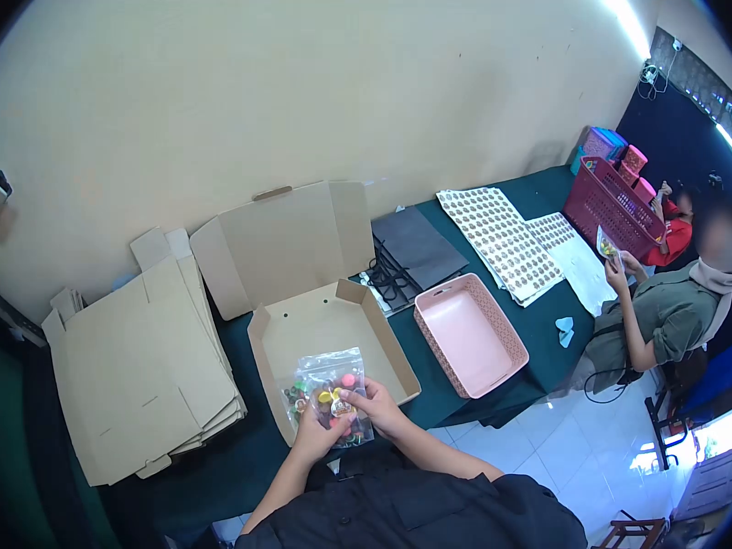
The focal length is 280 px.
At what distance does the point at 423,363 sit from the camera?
2.387 feet

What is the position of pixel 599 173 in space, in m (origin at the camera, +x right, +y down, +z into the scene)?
(1.328, -0.580, 1.103)

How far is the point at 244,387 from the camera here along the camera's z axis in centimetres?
55.9

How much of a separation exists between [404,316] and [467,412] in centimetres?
34.3

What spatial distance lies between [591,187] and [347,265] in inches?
46.48

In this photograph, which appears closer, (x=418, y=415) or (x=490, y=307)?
(x=418, y=415)

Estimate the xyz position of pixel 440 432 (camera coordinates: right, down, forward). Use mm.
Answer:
(399, 840, 1291)

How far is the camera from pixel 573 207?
109.2 centimetres

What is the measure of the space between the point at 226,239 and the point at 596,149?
2079 millimetres

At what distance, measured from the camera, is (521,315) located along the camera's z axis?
0.794 m

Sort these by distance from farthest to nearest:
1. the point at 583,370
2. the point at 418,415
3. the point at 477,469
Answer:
1. the point at 583,370
2. the point at 418,415
3. the point at 477,469

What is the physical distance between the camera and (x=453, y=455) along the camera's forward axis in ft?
1.177

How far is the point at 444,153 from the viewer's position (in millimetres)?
959

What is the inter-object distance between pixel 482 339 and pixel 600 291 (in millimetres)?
671

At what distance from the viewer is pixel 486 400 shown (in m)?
0.699

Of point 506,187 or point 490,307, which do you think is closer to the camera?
point 490,307

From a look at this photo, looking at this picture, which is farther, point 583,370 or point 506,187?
point 506,187

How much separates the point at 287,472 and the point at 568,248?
1312mm

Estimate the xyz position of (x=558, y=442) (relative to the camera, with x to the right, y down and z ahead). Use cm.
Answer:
(132.4, 114.0, 131.8)

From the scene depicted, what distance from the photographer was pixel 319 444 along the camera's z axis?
14.32 inches

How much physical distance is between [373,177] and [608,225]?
1111mm

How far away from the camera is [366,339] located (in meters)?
0.760

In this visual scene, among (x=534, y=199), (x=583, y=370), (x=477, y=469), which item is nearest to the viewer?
(x=477, y=469)
